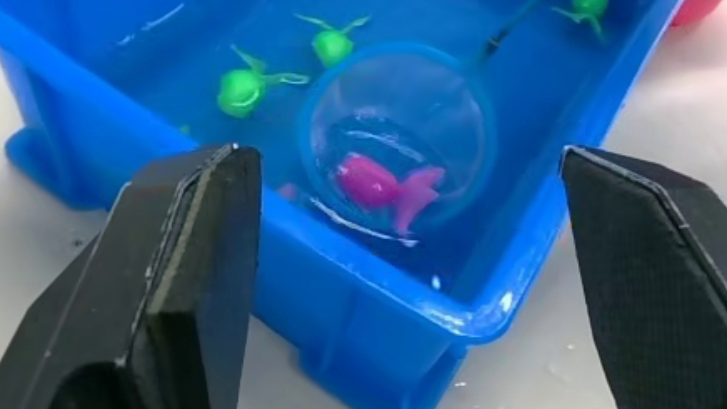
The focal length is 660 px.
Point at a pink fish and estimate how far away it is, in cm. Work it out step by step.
Location: (374, 189)
Opposite edges: (350, 154), (427, 205)
Size in the image = sqrt((427 - 350)**2 + (205 - 154)**2) = 92 px
Real size ~ 3.4 cm
Distance = focal length * real size / size in the image = 660 * 3.4 / 92 = 24.4 cm
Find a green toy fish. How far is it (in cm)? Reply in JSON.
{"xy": [244, 85], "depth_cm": 25.4}
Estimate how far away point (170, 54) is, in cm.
27.6
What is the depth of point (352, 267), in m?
0.156
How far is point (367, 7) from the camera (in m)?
0.329
